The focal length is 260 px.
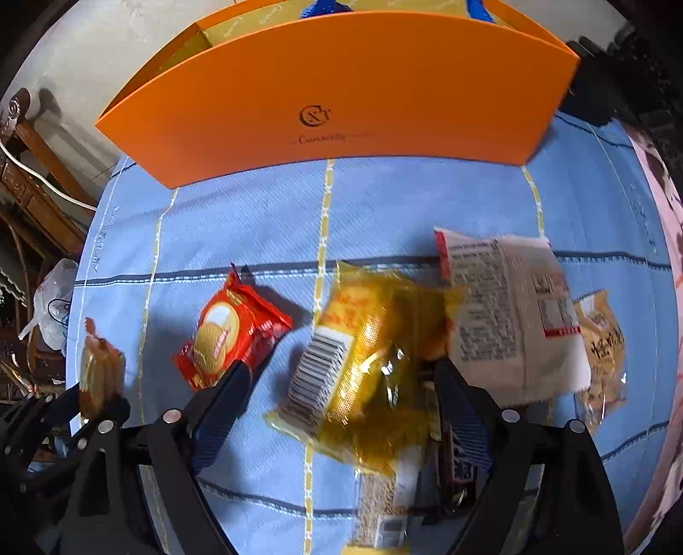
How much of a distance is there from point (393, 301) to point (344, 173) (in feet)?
0.361

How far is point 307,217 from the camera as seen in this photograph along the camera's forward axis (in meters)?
0.174

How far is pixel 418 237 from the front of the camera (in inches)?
6.25

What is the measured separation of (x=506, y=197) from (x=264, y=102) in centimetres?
17.5

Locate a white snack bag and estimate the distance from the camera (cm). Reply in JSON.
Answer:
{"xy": [508, 315], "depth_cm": 11.4}

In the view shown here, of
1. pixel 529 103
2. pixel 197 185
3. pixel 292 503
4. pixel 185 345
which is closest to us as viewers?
pixel 529 103

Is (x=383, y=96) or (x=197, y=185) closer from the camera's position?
(x=383, y=96)

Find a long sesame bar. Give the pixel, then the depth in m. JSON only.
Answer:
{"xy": [379, 504], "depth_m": 0.114}

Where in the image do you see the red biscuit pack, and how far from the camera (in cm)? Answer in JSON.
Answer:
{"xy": [232, 337], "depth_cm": 13.7}

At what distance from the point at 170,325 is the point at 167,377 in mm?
41

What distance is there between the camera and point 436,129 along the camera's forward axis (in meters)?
0.143

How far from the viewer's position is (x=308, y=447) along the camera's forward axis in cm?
13.7

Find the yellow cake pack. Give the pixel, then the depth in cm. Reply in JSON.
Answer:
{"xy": [363, 358], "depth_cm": 11.0}

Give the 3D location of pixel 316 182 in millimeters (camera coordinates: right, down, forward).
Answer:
(-19, -80, 180)

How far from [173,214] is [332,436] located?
0.739 feet

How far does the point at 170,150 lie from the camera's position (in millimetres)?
155

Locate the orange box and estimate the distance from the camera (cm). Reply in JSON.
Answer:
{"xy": [342, 97], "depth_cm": 12.4}

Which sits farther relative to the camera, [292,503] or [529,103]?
[292,503]

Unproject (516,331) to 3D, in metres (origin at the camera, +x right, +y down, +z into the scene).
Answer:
(0.087, 0.020, 0.110)

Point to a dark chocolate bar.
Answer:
(458,469)

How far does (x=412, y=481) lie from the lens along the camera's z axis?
0.384ft

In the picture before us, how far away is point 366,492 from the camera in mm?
118

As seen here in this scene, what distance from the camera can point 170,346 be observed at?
0.168 meters
